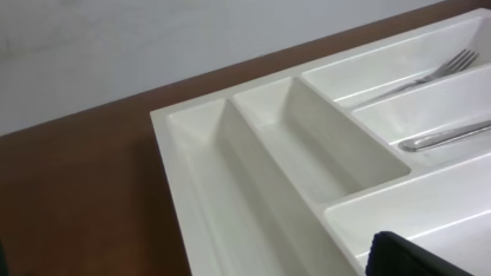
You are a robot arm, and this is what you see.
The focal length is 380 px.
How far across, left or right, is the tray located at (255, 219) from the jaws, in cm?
right by 5.7 cm
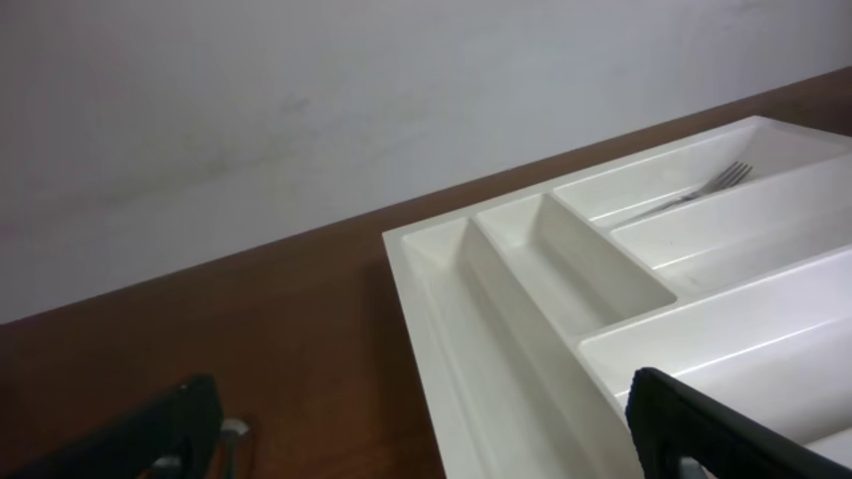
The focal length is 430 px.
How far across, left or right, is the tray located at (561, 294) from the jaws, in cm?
right by 11.6 cm
